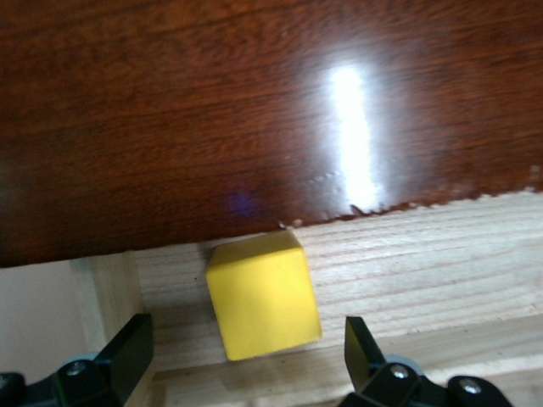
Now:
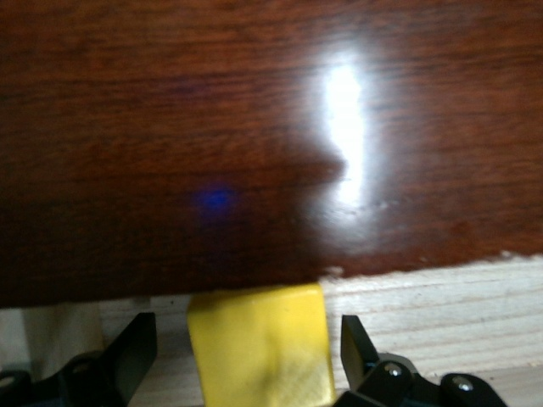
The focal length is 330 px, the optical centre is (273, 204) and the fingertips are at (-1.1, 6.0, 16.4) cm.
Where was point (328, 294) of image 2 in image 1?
[320, 266]
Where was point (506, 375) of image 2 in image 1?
[479, 328]
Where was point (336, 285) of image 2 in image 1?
[326, 258]
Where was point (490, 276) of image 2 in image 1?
[456, 244]
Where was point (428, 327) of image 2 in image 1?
[406, 290]
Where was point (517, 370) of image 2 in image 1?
[490, 323]
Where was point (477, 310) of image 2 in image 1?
[448, 274]
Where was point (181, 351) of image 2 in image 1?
[204, 318]
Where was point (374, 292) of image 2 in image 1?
[358, 263]
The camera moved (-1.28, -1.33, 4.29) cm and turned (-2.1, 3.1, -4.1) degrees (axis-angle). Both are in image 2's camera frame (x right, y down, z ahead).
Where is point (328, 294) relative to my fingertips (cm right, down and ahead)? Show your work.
Same point in image 1: (320, 266)
Lens distortion: small
With the camera's turn undone = (320, 266) rotated by (2.1, -3.1, 4.1) degrees = (298, 256)
Shift in y = 256 - 294 = -38 px
Pixels from centre = 256 - 204 = 52 px
Depth = (focal length · move down - pixels from centre · move ahead) / shift = (330 · (-1.33) - 52 · 4.29) / (-38) = (-438.9 - 223.08) / (-38) = -661.98 / (-38) = 17.4 cm
Right of the camera = (x - centre x) · depth / focal length = (328 - 273) · 17.4 / 330 = 2.9 cm
Down from the camera = (y - centre y) · depth / focal length = (294 - 204) · 17.4 / 330 = 4.7 cm
Offset = (right, down, depth) - fingertips = (2.9, 4.7, 17.4) - (-1.1, 6.0, 16.4) = (4.0, -1.3, 1.0) cm
Would closing now pinch that exact spot? maybe
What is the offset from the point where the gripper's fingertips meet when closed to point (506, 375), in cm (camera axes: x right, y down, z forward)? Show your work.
Same point in image 1: (479, 328)
Lens distortion: small
With the camera's turn undone = (479, 328) rotated by (2.1, -3.1, 4.1) degrees = (444, 324)
Shift in x = 444 - 506 = -62 px
Pixels from centre = 444 - 273 = 171 px
Depth = (focal length · move right - pixels from centre · move ahead) / shift = (330 · (-1.28) - 171 · 4.29) / (-62) = (-422.4 - 733.59) / (-62) = -1155.99 / (-62) = 18.6 cm
Right of the camera ≈ 13.3 cm
Down from the camera ≈ 9.7 cm
Offset = (right, down, depth) - fingertips = (13.3, 9.7, 18.6) - (-1.1, 6.0, 16.4) = (14.4, 3.7, 2.2) cm
Would closing now pinch that exact spot? no
